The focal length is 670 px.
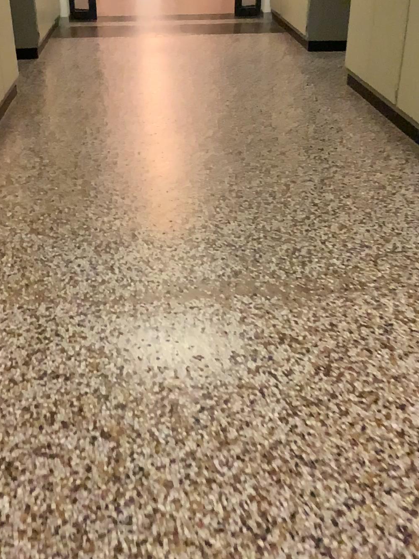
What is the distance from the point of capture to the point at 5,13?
4475 mm

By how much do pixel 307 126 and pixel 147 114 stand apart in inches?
43.6

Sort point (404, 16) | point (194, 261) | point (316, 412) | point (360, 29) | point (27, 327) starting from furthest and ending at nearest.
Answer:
point (360, 29)
point (404, 16)
point (194, 261)
point (27, 327)
point (316, 412)

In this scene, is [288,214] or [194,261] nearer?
[194,261]

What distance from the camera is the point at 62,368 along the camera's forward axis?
7.18 ft

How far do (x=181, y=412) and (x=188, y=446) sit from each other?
14 cm

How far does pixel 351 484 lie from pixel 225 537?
37 centimetres

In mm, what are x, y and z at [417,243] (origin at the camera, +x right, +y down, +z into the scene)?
(905, -162, 2951)

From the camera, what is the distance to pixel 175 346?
2309 mm

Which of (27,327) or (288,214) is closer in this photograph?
(27,327)

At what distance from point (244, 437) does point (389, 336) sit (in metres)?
0.71

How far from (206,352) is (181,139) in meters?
2.20

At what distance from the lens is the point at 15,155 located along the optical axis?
393 centimetres

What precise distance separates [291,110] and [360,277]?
2.28m

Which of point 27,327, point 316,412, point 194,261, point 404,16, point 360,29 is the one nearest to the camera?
point 316,412

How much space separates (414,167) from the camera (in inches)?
148

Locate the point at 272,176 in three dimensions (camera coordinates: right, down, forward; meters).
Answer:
(0.35, -0.56, 3.64)

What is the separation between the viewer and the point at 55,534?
5.37ft

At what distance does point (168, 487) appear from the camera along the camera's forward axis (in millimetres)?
1776

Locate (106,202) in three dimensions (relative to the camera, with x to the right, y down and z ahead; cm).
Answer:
(-52, -39, 335)

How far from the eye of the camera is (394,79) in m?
4.25

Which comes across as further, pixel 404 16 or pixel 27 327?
pixel 404 16

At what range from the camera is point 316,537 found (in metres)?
1.65
